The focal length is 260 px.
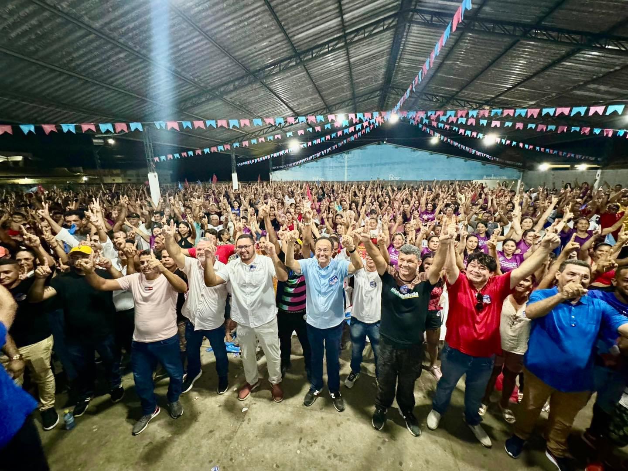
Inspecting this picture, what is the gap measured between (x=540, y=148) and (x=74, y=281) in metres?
21.6

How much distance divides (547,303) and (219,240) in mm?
4308

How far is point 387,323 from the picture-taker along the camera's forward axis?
254 cm

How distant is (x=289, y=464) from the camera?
237 centimetres

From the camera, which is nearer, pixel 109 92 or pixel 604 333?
pixel 604 333

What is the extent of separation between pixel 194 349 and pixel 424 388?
2881 millimetres

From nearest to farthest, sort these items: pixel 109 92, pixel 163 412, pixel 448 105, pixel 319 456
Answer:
pixel 319 456
pixel 163 412
pixel 109 92
pixel 448 105

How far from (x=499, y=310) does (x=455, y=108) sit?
14.9 meters

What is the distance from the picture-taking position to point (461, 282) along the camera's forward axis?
242 cm

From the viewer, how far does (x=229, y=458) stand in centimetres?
243

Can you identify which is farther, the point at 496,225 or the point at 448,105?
the point at 448,105

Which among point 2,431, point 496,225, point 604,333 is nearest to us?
point 2,431

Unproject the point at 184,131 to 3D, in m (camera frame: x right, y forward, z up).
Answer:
(-6.82, 13.57, 5.45)

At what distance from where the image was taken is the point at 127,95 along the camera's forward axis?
7.68 m

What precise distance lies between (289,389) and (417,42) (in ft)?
35.7

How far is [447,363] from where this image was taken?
2.53 m

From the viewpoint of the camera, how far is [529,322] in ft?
8.04

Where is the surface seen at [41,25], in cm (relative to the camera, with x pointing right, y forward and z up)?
(-484, 458, 374)

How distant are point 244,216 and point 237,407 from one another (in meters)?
4.44

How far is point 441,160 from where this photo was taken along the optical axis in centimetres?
1933

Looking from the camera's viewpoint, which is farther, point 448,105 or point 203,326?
point 448,105

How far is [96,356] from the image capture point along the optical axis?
3.79m

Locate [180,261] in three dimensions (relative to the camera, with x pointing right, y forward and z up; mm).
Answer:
(-1424, 2758, -277)
